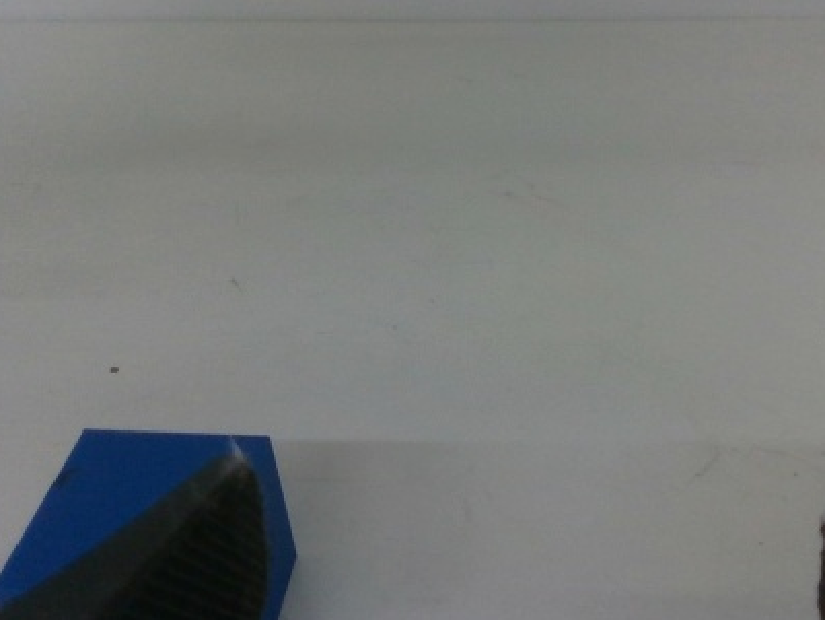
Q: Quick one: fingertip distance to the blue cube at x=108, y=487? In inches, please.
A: 6.5 inches
